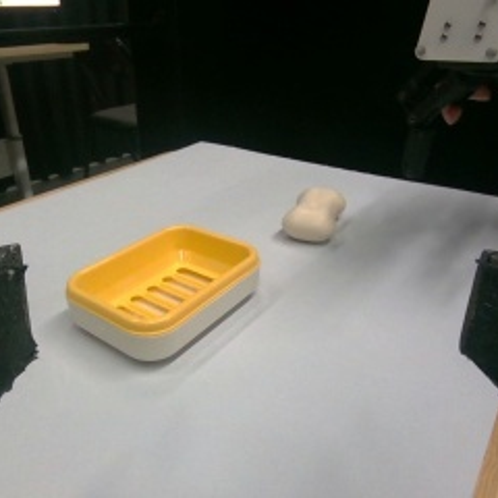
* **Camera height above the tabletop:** 7.7 inches
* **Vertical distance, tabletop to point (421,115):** 4.9 inches
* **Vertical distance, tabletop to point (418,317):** 0.0 inches
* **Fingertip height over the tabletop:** 5.4 inches
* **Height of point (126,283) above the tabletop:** 0.6 inches
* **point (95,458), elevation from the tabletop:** 0.0 inches
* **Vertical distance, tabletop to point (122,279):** 0.8 inches
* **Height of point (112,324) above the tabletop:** 1.1 inches
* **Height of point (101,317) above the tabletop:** 1.2 inches
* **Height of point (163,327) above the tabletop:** 1.2 inches
